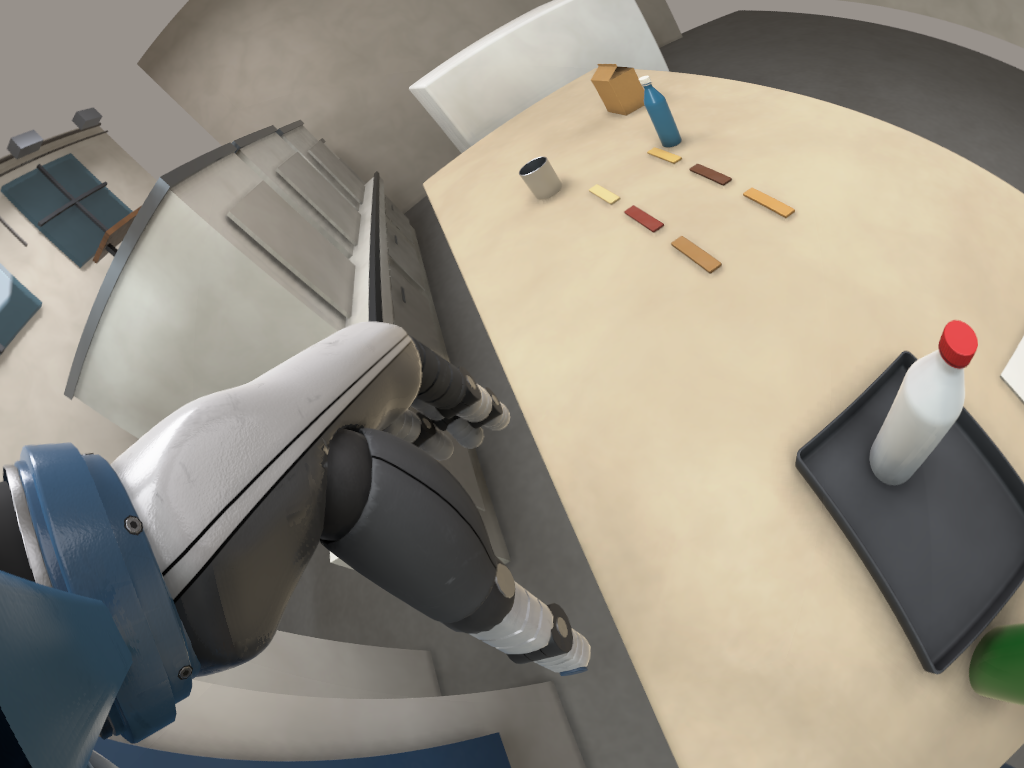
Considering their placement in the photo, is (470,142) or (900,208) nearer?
(900,208)

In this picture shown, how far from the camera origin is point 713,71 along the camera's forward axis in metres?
2.733

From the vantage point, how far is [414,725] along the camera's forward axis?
0.612 meters

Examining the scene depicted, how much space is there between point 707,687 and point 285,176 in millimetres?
2704

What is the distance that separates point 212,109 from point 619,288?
505.0 cm

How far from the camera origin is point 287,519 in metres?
0.073

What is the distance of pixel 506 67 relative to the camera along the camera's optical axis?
1626mm

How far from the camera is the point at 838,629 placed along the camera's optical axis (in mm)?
275

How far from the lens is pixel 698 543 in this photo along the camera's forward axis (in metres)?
0.424

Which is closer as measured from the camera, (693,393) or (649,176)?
(693,393)

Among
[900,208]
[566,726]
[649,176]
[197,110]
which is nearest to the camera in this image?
[900,208]

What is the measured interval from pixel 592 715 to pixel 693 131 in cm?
176.7

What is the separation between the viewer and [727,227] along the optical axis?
0.645 meters

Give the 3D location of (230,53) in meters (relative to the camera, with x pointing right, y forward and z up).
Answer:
(-3.030, 2.558, 3.557)

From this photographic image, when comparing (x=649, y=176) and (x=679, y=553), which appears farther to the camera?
(x=649, y=176)

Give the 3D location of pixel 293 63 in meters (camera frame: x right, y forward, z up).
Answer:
(-2.346, 2.941, 3.442)

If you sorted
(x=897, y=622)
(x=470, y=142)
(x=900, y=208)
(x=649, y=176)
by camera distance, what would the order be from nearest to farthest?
(x=897, y=622)
(x=900, y=208)
(x=649, y=176)
(x=470, y=142)

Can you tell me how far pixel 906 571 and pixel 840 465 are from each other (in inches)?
6.15

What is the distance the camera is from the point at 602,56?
1.673 meters

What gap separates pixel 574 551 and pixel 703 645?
1.056 metres

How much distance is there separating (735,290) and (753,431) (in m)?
0.247

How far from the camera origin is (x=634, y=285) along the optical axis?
0.700 metres

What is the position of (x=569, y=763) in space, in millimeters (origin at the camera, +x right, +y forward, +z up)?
(175, 844, -1157)
